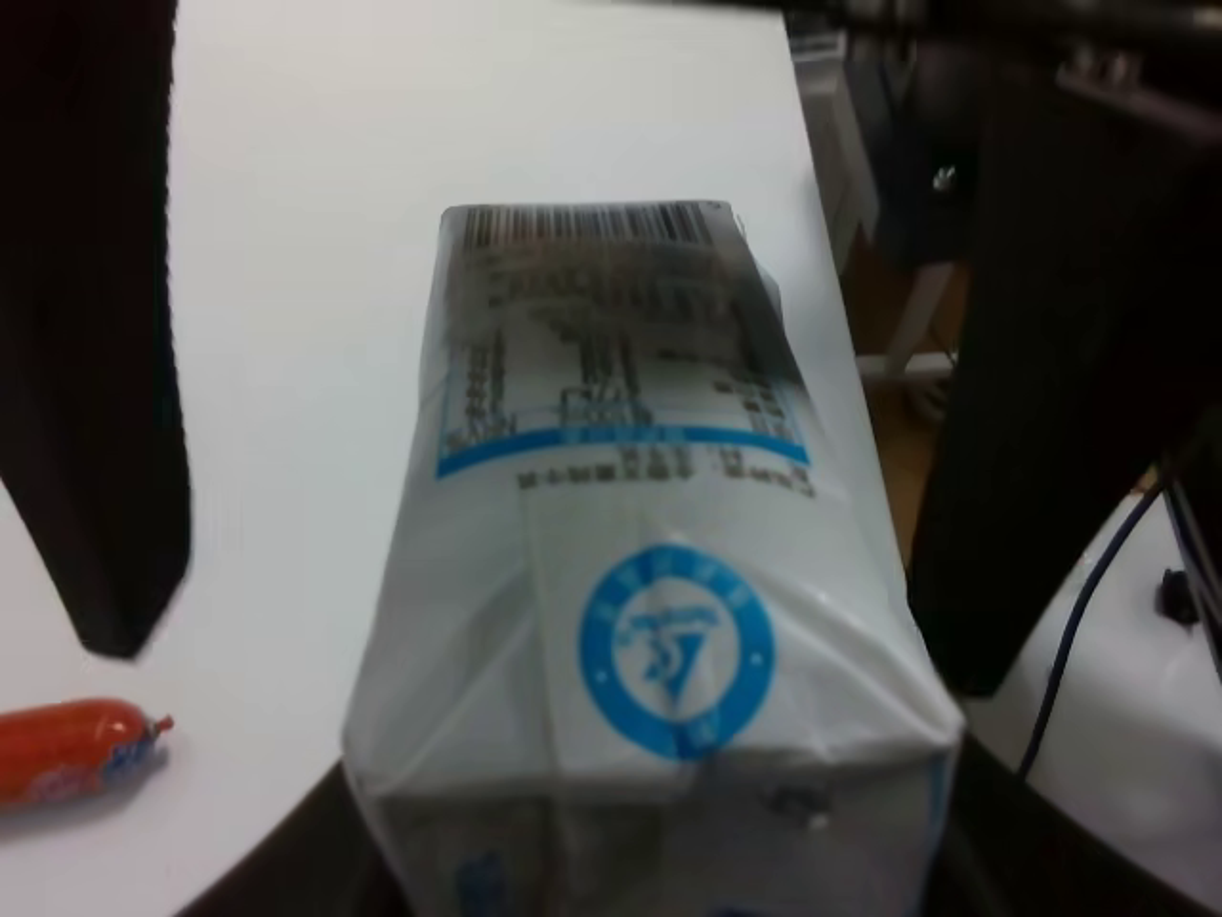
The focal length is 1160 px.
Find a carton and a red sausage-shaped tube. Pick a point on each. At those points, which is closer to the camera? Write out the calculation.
Carton: pixel (632, 574), depth ≈ 8.2 cm
Red sausage-shaped tube: pixel (67, 744), depth ≈ 33.0 cm
Compare the depths: 8.2 < 33.0
Closer to the camera: carton
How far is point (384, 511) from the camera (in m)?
0.411
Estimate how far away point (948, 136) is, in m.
0.406
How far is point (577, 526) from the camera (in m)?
0.086
